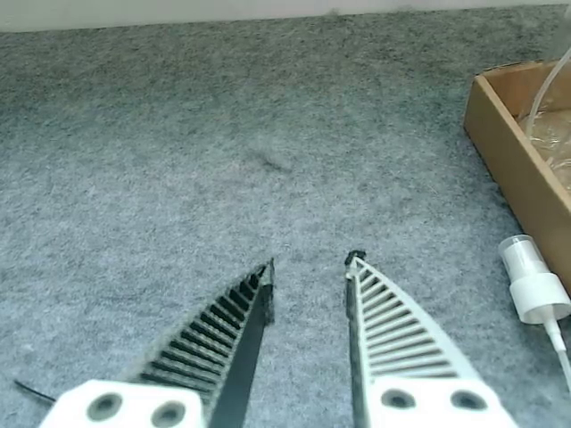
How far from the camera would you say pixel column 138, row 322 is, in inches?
9 inches.
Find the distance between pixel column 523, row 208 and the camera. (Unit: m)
0.22 meters.
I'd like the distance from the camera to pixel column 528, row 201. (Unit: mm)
215 millimeters.
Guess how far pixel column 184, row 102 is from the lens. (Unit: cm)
33 centimeters.
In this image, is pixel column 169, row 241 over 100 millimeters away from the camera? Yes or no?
Yes.
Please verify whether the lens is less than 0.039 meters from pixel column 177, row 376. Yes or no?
No.
